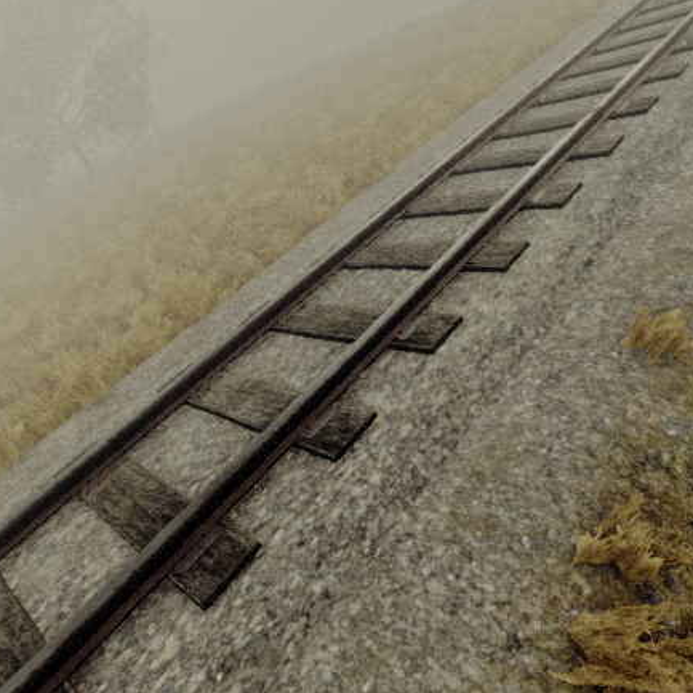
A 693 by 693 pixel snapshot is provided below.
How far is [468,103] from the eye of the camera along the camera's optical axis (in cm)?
1248

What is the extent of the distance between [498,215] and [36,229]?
852 inches

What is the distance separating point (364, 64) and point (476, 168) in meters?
21.8

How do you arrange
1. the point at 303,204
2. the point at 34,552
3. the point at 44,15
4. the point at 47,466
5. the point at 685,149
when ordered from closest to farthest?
the point at 34,552, the point at 47,466, the point at 685,149, the point at 303,204, the point at 44,15

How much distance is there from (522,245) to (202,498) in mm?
3619

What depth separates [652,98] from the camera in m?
7.00

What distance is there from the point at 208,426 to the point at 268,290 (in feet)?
9.40

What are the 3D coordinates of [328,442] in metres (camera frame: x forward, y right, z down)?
(3.51, -0.13, 0.68)

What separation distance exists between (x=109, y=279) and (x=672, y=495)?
11.2 meters

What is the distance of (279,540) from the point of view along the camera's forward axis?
2.98m

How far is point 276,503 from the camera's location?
3.25 meters

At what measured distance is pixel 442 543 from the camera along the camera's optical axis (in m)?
2.79

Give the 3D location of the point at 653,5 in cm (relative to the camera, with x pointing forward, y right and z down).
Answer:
(1148, 606, -669)

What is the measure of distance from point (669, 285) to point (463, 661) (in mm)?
3225

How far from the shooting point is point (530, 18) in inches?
682

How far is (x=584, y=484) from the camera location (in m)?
2.89

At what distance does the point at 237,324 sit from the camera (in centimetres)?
584

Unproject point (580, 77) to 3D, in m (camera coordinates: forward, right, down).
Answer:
(9.25, 3.79, -4.34)

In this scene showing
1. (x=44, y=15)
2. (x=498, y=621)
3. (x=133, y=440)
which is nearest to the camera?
(x=498, y=621)

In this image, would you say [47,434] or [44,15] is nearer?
[47,434]

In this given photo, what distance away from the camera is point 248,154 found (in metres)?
16.5

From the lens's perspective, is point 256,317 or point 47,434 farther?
point 47,434

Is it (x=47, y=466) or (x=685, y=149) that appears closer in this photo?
(x=47, y=466)
